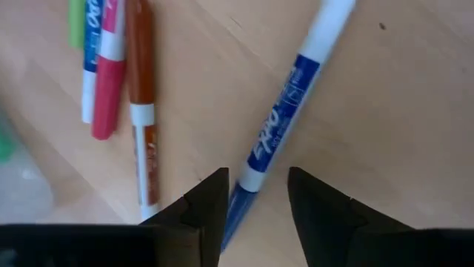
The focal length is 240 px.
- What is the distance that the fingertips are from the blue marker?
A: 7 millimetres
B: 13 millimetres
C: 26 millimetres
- C
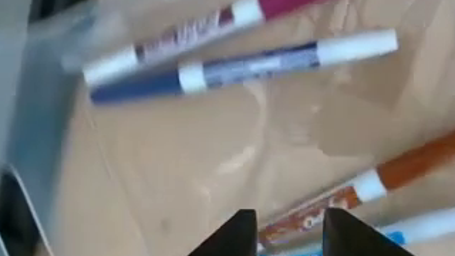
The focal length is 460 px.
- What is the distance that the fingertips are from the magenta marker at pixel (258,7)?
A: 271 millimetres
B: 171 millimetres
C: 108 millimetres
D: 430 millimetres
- C
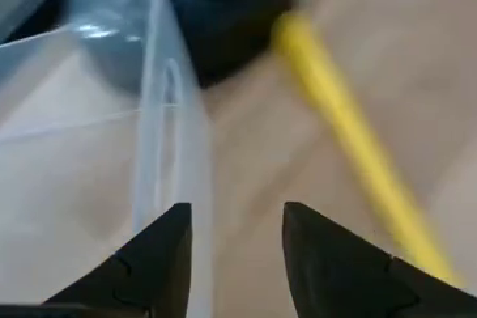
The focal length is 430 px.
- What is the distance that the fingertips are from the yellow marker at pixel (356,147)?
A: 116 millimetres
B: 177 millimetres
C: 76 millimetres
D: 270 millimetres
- C
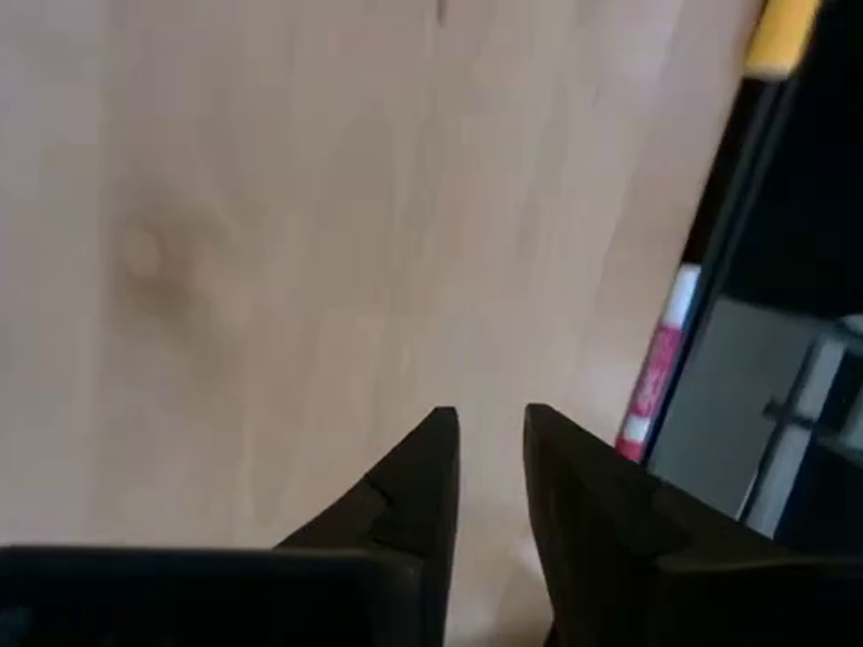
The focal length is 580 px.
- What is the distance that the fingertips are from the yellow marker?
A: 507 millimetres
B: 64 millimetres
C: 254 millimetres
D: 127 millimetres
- C
